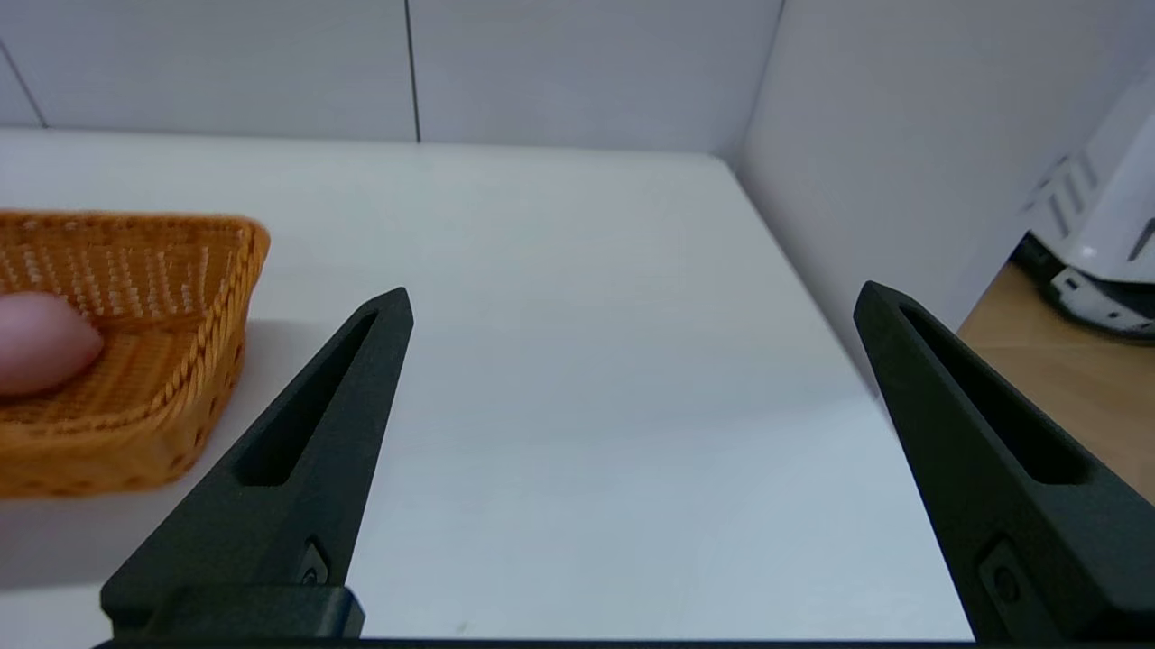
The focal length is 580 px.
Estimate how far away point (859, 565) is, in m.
0.34
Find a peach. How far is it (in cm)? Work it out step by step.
Position in the image: (41, 342)
Endpoints: (51, 295), (51, 388)
Span in the image = 388 - 295 = 93 px
True span ≈ 5.9 cm
Distance = focal length × true span / span in the image = 580 × 5.9 / 93 = 36.8 cm
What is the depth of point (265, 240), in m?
0.39
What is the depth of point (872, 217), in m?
0.49
